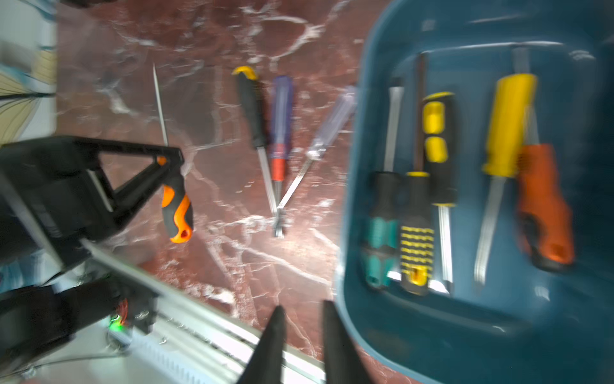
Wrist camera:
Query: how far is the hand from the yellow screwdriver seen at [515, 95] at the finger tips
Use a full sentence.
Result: Right now, the yellow screwdriver seen at [515, 95] is 19.8 cm from the gripper tips.
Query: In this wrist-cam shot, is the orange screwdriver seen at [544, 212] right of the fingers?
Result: yes
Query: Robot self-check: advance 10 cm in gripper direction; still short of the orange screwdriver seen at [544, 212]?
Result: no
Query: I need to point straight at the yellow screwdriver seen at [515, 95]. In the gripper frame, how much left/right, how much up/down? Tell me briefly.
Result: Shift 15.1 cm right and 7.5 cm up.
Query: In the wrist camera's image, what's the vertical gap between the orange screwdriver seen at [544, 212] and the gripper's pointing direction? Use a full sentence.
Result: In the gripper's frame, the orange screwdriver seen at [544, 212] sits relative to its pointing line, up or down, at 0.8 cm up.
